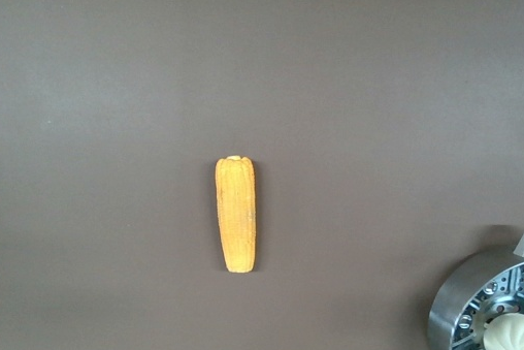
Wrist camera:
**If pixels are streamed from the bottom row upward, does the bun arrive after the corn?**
No.

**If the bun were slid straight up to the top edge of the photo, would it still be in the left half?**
No.

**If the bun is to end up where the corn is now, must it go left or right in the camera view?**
Left.

